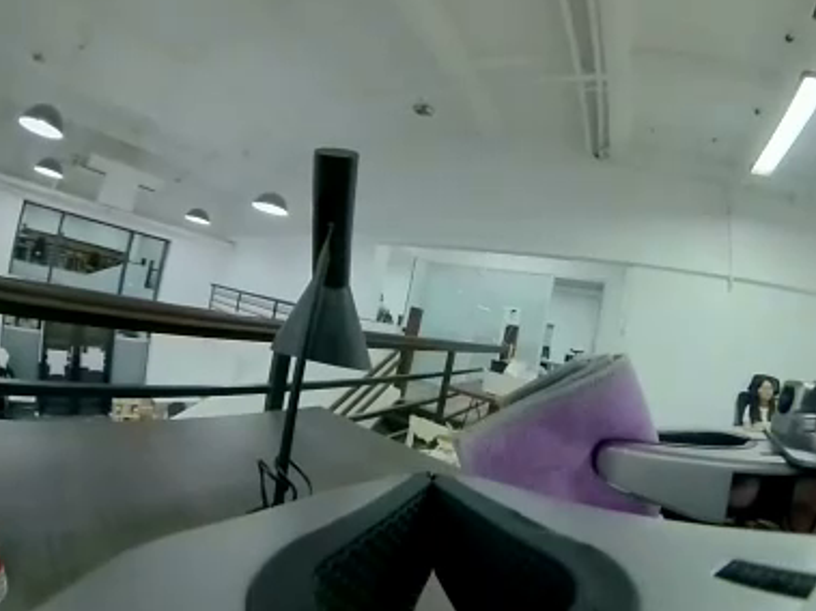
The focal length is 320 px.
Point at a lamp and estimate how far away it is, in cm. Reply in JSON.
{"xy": [321, 330], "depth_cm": 37.8}
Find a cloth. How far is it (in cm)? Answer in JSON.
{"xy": [537, 446], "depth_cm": 18.1}
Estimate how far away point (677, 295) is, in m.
2.932
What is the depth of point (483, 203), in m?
3.757
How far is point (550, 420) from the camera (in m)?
0.180
